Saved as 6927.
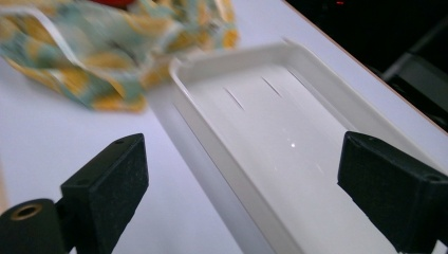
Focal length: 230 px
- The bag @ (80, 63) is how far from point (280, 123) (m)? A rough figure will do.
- The actual distance between point (280, 123) and the bag @ (80, 63) is close to 0.21 m.
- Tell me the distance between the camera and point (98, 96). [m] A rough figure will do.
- Point (98, 96) sits 0.21 m from the camera.
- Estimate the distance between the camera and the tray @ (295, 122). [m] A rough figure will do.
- By my estimate, the tray @ (295, 122) is 0.27 m from the camera.
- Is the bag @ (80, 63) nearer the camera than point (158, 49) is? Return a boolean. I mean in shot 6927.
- True
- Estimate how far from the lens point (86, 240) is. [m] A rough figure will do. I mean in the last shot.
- Looking through the camera, point (86, 240) is about 0.06 m away.
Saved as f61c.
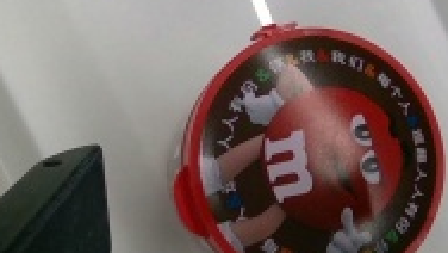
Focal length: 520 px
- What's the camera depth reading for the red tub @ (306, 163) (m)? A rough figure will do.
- The red tub @ (306, 163) has a depth from the camera of 0.12 m.
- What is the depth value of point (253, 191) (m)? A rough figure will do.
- The range from the camera to point (253, 191) is 0.12 m.
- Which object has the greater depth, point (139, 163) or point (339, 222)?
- Depth comparison of point (139, 163) and point (339, 222): the farther is point (139, 163).
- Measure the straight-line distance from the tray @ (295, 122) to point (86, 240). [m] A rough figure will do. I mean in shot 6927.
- Measured point to point, the tray @ (295, 122) and point (86, 240) are 0.25 m apart.
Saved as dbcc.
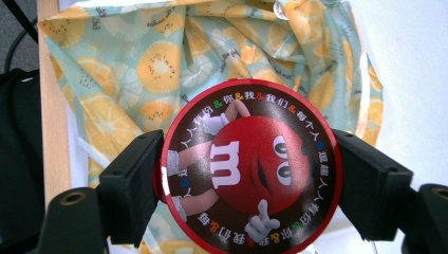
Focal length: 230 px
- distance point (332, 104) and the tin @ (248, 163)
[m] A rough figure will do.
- The distance of point (332, 104) from the tin @ (248, 163) is about 0.14 m.
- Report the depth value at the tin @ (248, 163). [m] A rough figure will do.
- The z-distance from the camera to the tin @ (248, 163) is 0.08 m.
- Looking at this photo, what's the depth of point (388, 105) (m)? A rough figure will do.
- The distance between the lens and point (388, 105) is 0.27 m.
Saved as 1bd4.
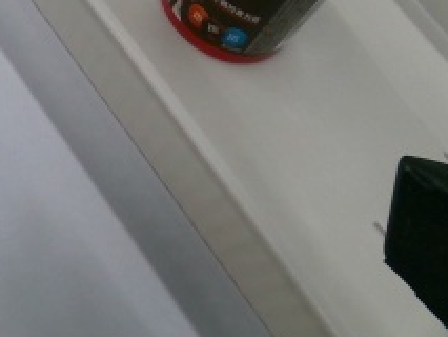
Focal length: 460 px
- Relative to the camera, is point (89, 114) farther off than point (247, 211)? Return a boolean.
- True
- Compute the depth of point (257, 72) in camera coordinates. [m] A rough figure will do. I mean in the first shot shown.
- Relative to the camera, point (257, 72) sits at a depth of 0.31 m.
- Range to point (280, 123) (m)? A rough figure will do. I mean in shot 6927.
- From where the picture was taken, point (280, 123) is about 0.26 m away.
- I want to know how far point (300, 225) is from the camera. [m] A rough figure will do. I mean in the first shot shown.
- Measured from the camera, point (300, 225) is 0.20 m away.
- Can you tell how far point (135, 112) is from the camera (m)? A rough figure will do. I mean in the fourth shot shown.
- Relative to the camera, point (135, 112) sits at a depth of 0.16 m.
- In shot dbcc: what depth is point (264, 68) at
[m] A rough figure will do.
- Point (264, 68) is at a depth of 0.24 m.
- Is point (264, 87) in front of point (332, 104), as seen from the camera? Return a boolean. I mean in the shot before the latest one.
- True
